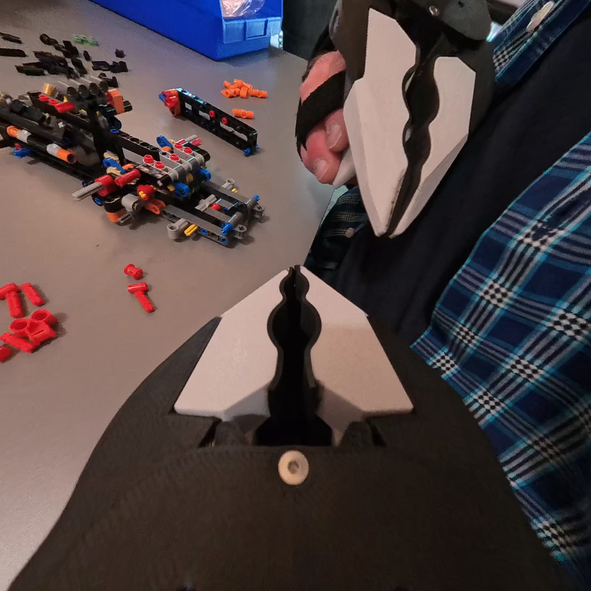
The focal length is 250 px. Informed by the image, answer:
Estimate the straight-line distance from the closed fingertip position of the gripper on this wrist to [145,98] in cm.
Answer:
30.0

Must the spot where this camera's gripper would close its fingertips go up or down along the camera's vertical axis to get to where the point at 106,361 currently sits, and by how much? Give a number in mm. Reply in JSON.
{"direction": "down", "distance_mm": 50}

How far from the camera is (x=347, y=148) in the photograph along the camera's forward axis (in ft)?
0.461

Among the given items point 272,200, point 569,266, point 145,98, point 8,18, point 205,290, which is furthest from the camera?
point 8,18

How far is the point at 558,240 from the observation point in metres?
0.103

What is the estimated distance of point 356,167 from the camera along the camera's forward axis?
110 millimetres

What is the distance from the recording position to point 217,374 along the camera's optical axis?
0.072 meters

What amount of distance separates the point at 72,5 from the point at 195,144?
17.41 inches

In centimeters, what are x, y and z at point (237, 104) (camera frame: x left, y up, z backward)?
(7.8, 25.7, -33.4)

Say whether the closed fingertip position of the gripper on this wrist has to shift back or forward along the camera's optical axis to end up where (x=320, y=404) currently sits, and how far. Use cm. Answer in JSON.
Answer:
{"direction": "back", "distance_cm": 8.2}

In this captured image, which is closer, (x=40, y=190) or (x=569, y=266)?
(x=569, y=266)

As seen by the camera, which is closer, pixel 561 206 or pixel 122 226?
pixel 561 206

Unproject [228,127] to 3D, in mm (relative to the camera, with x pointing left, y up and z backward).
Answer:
(78, 196, -290)

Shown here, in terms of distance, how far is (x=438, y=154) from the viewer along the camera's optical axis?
105mm

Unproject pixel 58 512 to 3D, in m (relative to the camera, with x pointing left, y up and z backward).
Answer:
(0.092, -0.084, -0.096)

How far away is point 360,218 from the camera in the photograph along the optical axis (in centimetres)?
22.1

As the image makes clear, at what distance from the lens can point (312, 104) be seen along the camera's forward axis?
5.52 inches

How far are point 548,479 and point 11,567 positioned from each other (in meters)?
0.203

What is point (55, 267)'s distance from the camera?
149 millimetres

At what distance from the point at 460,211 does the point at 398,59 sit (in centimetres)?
8.9

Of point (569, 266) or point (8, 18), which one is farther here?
point (8, 18)

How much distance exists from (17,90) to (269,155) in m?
0.238

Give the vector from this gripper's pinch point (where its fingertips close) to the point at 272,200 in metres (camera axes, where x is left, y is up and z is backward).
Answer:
(0.023, 0.076, -0.087)

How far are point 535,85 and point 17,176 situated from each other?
341mm

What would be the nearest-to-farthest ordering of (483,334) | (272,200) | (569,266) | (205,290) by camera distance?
1. (569,266)
2. (483,334)
3. (205,290)
4. (272,200)

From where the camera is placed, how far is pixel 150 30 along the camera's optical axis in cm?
40.2

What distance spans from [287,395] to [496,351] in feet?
0.360
